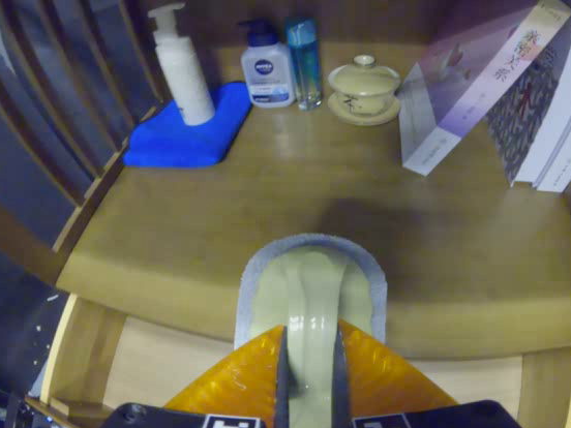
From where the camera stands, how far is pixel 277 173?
34.3 centimetres

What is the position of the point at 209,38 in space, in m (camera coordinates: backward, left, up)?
(-0.370, 0.105, 0.259)

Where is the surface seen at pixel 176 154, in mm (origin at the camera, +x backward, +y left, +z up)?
(-366, 128, 77)

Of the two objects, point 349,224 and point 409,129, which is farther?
point 409,129

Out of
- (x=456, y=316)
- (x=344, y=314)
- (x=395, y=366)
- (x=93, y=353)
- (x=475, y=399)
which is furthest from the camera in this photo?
(x=93, y=353)

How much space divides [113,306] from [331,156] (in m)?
0.281

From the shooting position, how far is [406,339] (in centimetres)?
21.8

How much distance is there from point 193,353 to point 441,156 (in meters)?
0.357

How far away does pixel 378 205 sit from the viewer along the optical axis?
0.982 feet

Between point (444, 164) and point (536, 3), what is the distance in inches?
8.49

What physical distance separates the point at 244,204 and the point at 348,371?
0.244 metres

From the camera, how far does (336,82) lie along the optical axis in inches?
13.39

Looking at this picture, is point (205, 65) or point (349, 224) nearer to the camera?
point (349, 224)

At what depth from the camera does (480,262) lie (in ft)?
0.801

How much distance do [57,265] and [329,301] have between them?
11.98 inches

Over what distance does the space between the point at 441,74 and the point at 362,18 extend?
0.126m

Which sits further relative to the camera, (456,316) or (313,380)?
(456,316)

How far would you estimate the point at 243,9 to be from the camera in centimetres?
32.4

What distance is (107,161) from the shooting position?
0.368m

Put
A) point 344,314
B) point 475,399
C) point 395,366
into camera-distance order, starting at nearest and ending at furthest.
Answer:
1. point 395,366
2. point 344,314
3. point 475,399

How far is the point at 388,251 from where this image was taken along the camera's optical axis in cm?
26.8

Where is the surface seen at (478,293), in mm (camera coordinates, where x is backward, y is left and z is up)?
(-228, -152, -76)

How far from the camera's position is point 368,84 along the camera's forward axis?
322 mm
